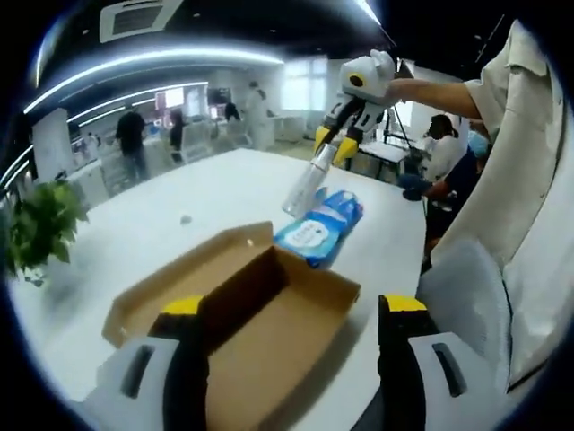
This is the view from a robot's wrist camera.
Q1. Work out how far pixel column 197, row 132 is from the large white desk at pixel column 225, row 188. Give it in millimeters. Reply in plain English.
A1. A straight line from pixel column 197, row 132 to the large white desk at pixel column 225, row 188 would be 2196 mm long.

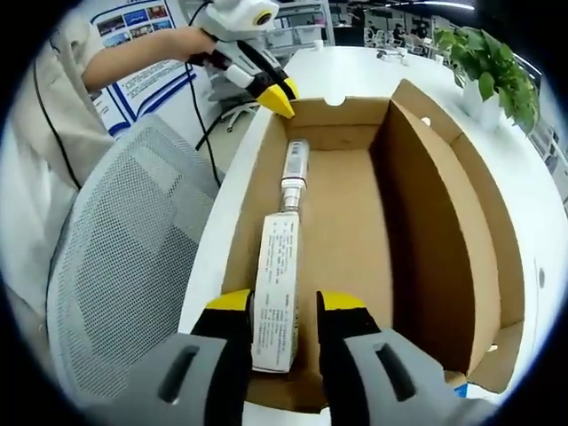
Q2. Work out how far the box at pixel column 346, row 222 is from the tube at pixel column 295, row 169. Give it in millimeters. Reply in plain English.
A2. A straight line from the box at pixel column 346, row 222 to the tube at pixel column 295, row 169 would be 87 mm long.

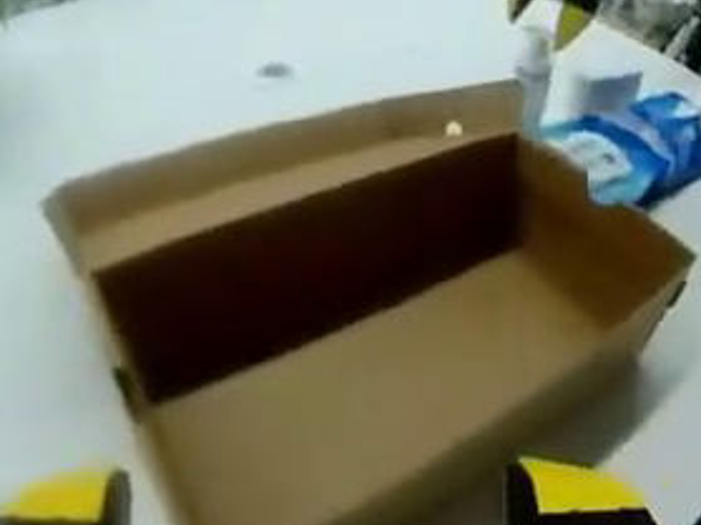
Q3. Work out how far the open cardboard shoe box at pixel column 375, row 317 is from the blue wet-wipe pack at pixel column 641, row 144. Give it in millimeters. Reply in plain English.
A3. A straight line from the open cardboard shoe box at pixel column 375, row 317 to the blue wet-wipe pack at pixel column 641, row 144 would be 337 mm long.

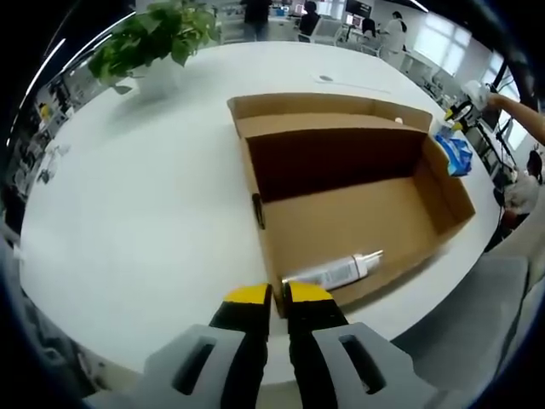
Q4. Work out how far the round white table at pixel column 136, row 213 is from the shoe box at pixel column 348, row 217. Give it in millimeters. Reply in plain English.
A4. A straight line from the round white table at pixel column 136, row 213 to the shoe box at pixel column 348, row 217 would be 304 mm long.

